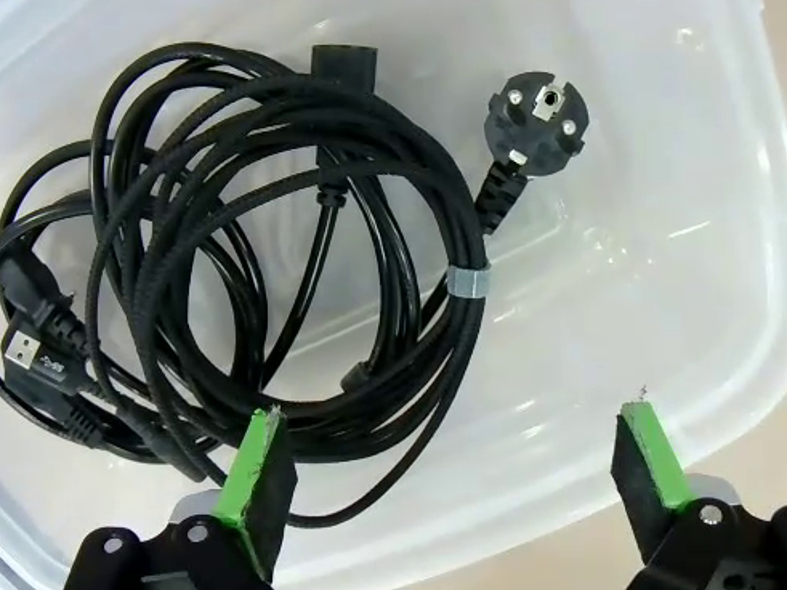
How wide is the plug seen at (539, 119) where the fingers would close on it?
0.033 meters.
What's the depth to the plug seen at (539, 119)?
0.187 meters.
